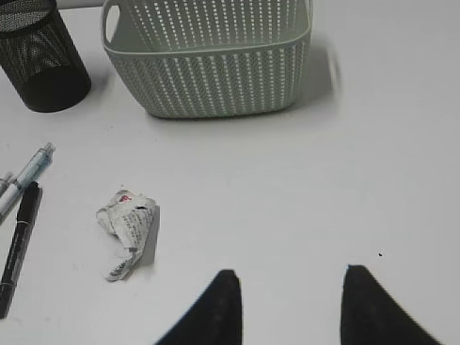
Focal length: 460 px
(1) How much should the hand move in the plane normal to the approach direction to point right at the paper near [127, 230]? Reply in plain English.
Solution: You'd move 13.1 centimetres to the left and 10.0 centimetres down.
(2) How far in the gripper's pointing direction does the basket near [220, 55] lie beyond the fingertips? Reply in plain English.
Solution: It's 34.2 centimetres.
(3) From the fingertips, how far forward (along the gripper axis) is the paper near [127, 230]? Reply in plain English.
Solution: Approx. 24.2 centimetres.
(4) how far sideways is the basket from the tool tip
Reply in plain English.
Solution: 5.9 centimetres to the left, approximately.
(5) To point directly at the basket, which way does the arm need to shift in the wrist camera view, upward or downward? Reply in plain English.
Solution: Looks like up.
